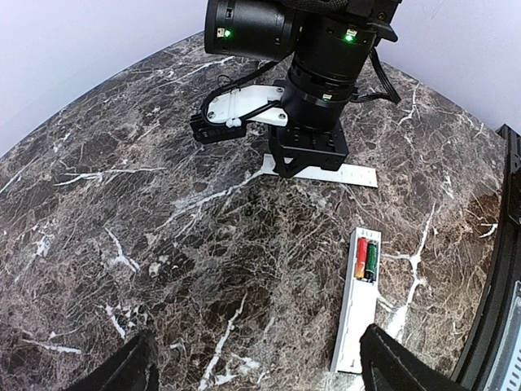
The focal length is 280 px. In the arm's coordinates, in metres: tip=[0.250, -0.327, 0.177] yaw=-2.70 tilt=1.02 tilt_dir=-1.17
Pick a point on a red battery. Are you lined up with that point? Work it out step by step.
Red battery: at (362, 242)
Going straight down, the gripper lands at: (248, 357)
Error right in the picture ~ 0.118 m
Error up in the picture ~ 0.106 m
Picture right, in the arm's axes = (cos(yaw), sin(yaw)) = (cos(-2.70), sin(-2.70)) = (-0.904, -0.427)
Picture up, in the arm's axes = (-sin(yaw), cos(yaw)) = (0.427, -0.904)
Move = error right * picture right + error up * picture up = 0.118 * (-0.904, -0.427) + 0.106 * (0.427, -0.904) = (-0.061, -0.146) m
Goal = tip + move = (0.250, -0.327) + (-0.061, -0.146) = (0.189, -0.473) m
Distance to move = sqrt((-0.061)**2 + (-0.146)**2) = 0.158 m
Lined up (within 0.02 m)? 0.158 >= 0.02, so no
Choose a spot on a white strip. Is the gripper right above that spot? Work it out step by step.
White strip: at (356, 175)
Going straight down, the gripper lands at: (248, 357)
Error right in the picture ~ 0.140 m
Error up in the picture ~ 0.208 m
Picture right, in the arm's axes = (cos(yaw), sin(yaw)) = (cos(-2.70), sin(-2.70)) = (-0.904, -0.427)
Picture up, in the arm's axes = (-sin(yaw), cos(yaw)) = (0.427, -0.904)
Move = error right * picture right + error up * picture up = 0.140 * (-0.904, -0.427) + 0.208 * (0.427, -0.904) = (-0.038, -0.248) m
Goal = tip + move = (0.250, -0.327) + (-0.038, -0.248) = (0.212, -0.575) m
Distance to move = sqrt((-0.038)**2 + (-0.248)**2) = 0.251 m
Lined up (within 0.02 m)? 0.251 >= 0.02, so no
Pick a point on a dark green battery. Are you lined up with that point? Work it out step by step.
Dark green battery: at (371, 264)
Going straight down, the gripper lands at: (248, 357)
Error right in the picture ~ 0.124 m
Error up in the picture ~ 0.082 m
Picture right, in the arm's axes = (cos(yaw), sin(yaw)) = (cos(-2.70), sin(-2.70)) = (-0.904, -0.427)
Picture up, in the arm's axes = (-sin(yaw), cos(yaw)) = (0.427, -0.904)
Move = error right * picture right + error up * picture up = 0.124 * (-0.904, -0.427) + 0.082 * (0.427, -0.904) = (-0.077, -0.127) m
Goal = tip + move = (0.250, -0.327) + (-0.077, -0.127) = (0.173, -0.454) m
Distance to move = sqrt((-0.077)**2 + (-0.127)**2) = 0.149 m
Lined up (within 0.02 m)? 0.149 >= 0.02, so no
